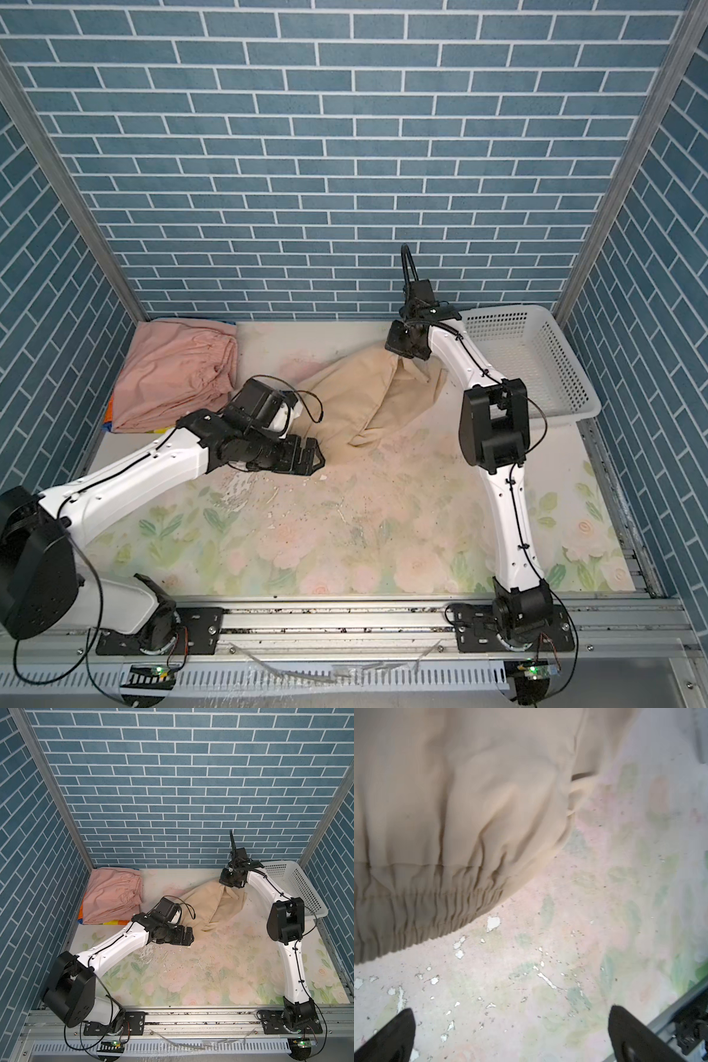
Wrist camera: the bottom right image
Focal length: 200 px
**Can you confirm the beige shorts at [389, 814] lies to the right of the end effector?**
No

**Would the gripper still be short of the beige shorts at [389, 814] after advancing 6.8 centimetres in the direction it points?**
Yes

